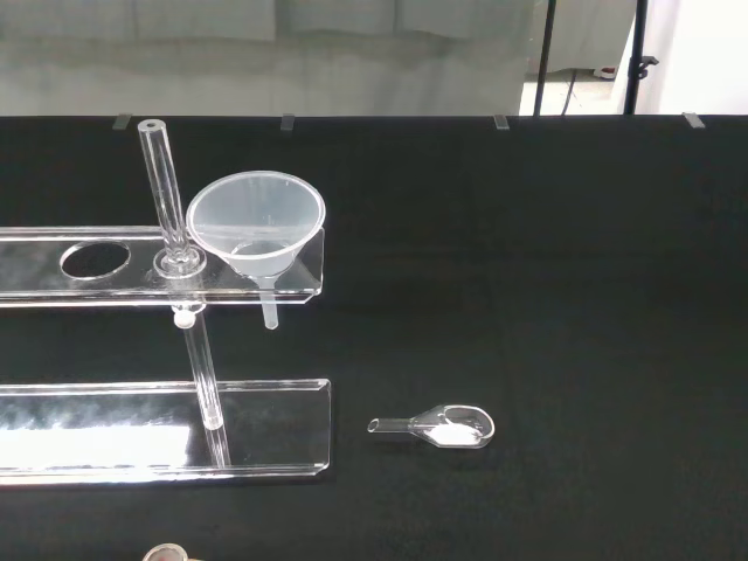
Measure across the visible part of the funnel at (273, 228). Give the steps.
Real size: about 7.8 cm
Opposite edges: (230, 265), (317, 192)
Size in the image = sqrt((317 - 230)^2 + (265 - 192)^2) = 114 px
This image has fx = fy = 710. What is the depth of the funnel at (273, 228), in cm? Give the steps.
Depth = focal length * real size / size in the image = 710 * 7.8 / 114 = 48.6 cm
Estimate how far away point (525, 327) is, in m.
0.716
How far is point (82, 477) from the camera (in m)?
0.574
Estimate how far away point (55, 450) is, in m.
0.592
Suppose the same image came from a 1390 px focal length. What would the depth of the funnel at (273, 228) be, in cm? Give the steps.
Depth = focal length * real size / size in the image = 1390 * 7.8 / 114 = 95.1 cm
